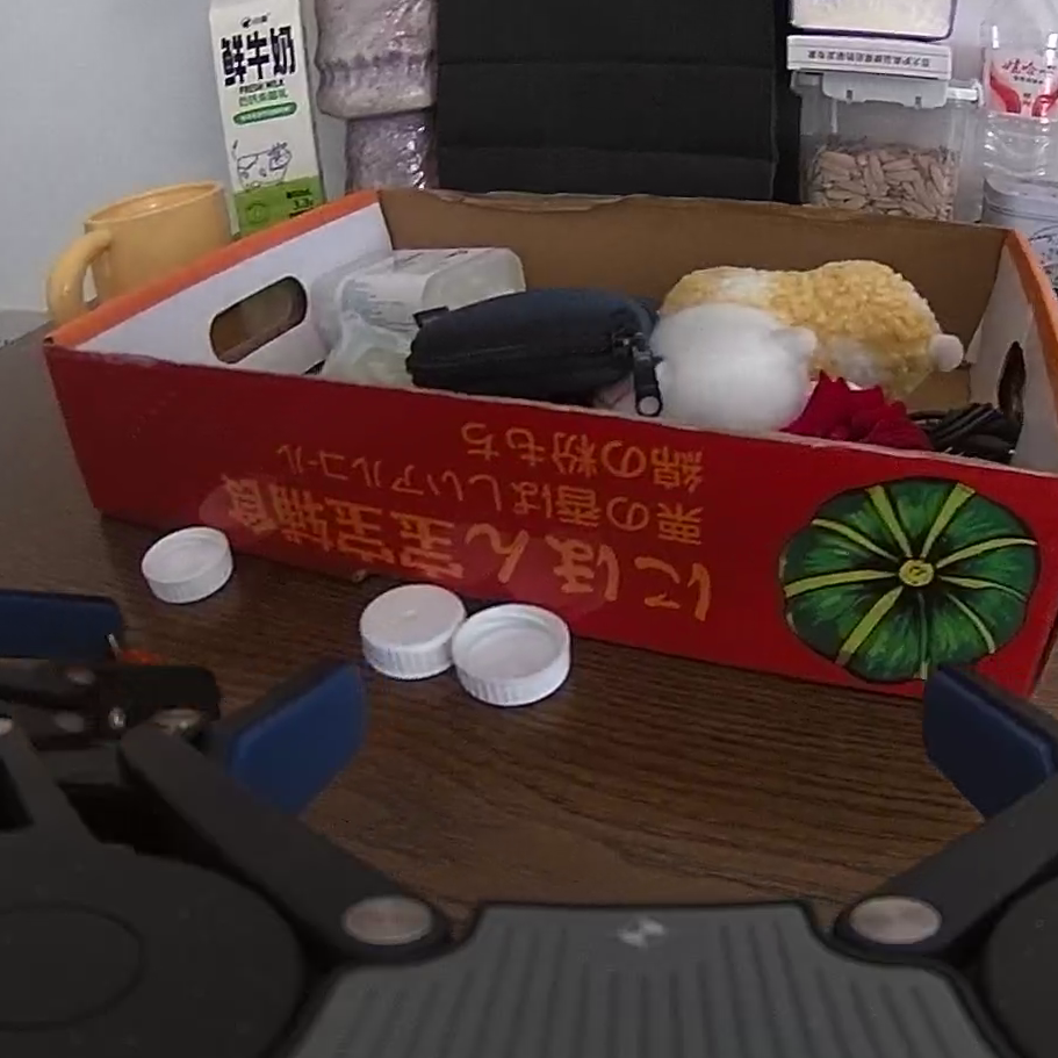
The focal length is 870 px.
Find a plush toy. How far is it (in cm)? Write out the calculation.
Position in the image: (878, 335)
Edge pixels: (713, 268), (962, 358)
Size in pixels = sqrt((962 - 713)**2 + (358 - 268)**2) = 265 px
Real size ~ 9.3 cm
Distance from the camera = focal length * real size / size in pixels = 870 * 9.3 / 265 = 30.5 cm
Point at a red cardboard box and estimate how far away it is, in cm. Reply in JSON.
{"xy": [859, 566], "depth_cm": 18.8}
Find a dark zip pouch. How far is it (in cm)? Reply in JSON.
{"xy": [530, 345], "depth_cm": 23.8}
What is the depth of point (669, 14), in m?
0.510
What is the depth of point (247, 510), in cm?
24.6
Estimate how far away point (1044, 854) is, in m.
0.062
